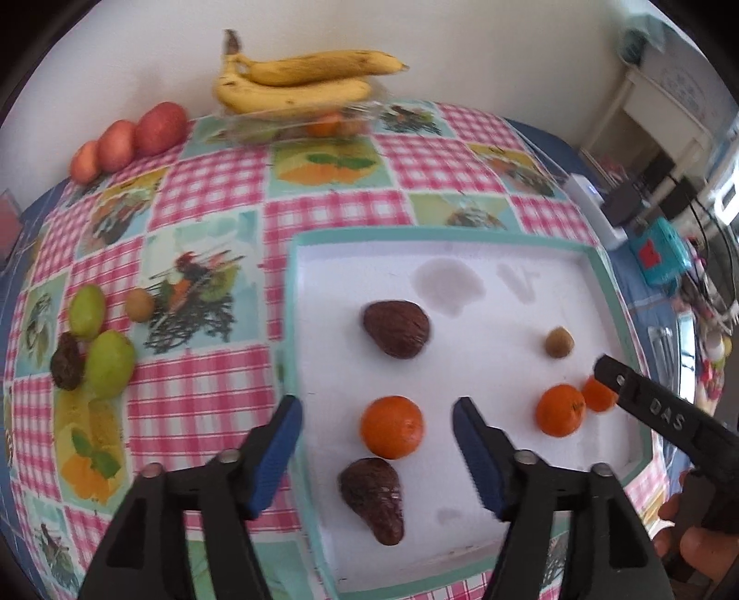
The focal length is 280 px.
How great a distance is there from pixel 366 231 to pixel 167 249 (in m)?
0.174

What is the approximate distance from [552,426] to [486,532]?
0.086 m

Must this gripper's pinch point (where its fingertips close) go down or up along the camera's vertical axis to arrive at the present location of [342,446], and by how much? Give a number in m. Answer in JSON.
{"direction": "down", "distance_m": 0.038}

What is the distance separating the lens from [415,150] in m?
0.276

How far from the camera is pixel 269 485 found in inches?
2.80

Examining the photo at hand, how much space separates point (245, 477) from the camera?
6.5cm

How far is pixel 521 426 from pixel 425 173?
0.244m

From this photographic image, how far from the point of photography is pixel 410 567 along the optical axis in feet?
0.428

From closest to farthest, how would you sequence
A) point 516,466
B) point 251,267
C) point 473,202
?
point 516,466 → point 251,267 → point 473,202

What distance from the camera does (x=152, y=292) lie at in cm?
17.9

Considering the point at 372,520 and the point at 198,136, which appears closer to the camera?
the point at 372,520

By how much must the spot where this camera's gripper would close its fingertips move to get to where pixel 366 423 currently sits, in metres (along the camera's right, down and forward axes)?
(-0.004, 0.017, 0.012)

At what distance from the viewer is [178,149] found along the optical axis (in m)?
0.252

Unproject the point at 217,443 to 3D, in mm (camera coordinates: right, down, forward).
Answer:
(-99, 75, 148)

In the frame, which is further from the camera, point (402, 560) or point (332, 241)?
point (332, 241)

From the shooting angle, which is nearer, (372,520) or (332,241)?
(372,520)

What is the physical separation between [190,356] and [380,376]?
0.132 meters

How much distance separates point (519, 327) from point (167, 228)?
31.8 centimetres

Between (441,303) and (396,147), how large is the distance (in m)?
0.200

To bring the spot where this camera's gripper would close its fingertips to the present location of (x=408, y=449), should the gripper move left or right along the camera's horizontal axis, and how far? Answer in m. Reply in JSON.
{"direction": "right", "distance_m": 0.018}

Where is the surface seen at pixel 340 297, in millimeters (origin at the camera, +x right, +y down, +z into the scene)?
(-23, -18, 194)

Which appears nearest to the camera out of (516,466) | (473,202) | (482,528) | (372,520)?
(516,466)

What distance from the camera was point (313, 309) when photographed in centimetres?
18.8

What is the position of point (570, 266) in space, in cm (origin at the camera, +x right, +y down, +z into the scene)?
(20.7, -6.2, 24.3)

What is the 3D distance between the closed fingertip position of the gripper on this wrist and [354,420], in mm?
43

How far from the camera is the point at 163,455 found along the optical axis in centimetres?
13.7

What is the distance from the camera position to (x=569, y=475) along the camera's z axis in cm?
6.3
